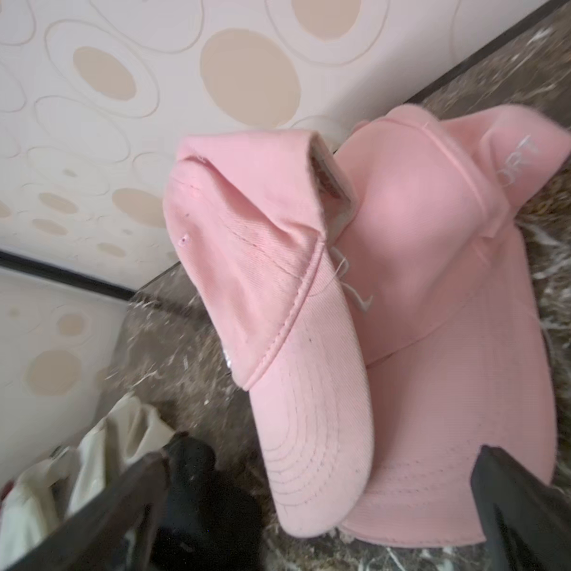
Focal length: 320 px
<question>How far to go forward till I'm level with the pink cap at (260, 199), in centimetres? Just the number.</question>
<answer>8.4</answer>
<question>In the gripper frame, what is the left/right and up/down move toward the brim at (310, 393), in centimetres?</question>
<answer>0.7 left, 2.7 down</answer>
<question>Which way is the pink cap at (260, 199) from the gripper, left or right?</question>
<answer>left</answer>
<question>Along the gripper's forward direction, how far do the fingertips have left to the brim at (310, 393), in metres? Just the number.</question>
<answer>0.055</answer>
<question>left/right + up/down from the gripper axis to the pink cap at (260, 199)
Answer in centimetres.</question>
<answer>3.0 left, 5.5 up</answer>
